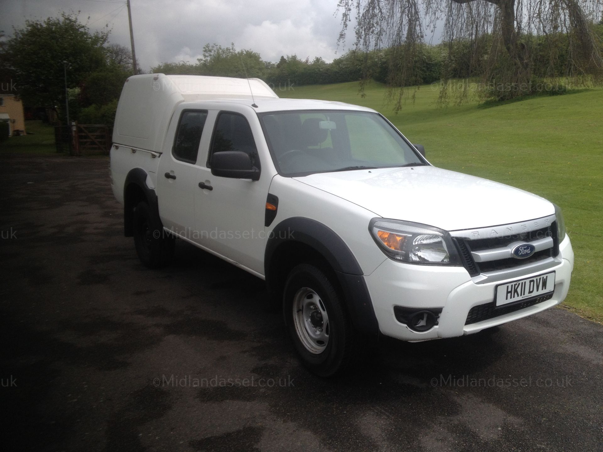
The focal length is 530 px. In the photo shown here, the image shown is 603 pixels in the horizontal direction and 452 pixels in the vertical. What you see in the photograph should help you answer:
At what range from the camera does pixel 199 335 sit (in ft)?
14.7

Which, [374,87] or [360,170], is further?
[374,87]

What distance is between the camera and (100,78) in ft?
92.3

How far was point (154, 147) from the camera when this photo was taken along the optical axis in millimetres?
5879

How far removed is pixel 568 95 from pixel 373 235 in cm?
2397

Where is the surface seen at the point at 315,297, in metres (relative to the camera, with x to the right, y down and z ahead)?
(0.10, 0.50, 3.65)

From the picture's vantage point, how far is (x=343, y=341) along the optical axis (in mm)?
3348

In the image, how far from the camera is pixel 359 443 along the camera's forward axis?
9.67 ft

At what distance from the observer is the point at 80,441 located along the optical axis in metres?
2.99

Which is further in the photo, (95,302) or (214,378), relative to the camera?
(95,302)

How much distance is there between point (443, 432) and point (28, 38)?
17.7 feet

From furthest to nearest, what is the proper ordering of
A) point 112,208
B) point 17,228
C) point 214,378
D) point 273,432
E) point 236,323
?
point 112,208, point 17,228, point 236,323, point 214,378, point 273,432

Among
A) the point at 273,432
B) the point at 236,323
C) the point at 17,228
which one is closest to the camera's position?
the point at 273,432

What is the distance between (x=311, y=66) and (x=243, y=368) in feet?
140

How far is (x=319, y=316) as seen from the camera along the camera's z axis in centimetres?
370

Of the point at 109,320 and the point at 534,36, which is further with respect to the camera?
the point at 534,36

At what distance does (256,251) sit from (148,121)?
2743mm

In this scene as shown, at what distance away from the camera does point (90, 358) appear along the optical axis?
4.03m

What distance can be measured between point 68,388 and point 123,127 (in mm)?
4082

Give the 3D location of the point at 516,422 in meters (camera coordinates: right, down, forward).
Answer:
(1.28, 1.18, 3.14)

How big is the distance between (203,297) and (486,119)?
62.4ft

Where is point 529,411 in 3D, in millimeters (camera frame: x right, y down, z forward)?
(1416, 1152, 3275)

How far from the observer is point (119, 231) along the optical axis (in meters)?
8.89
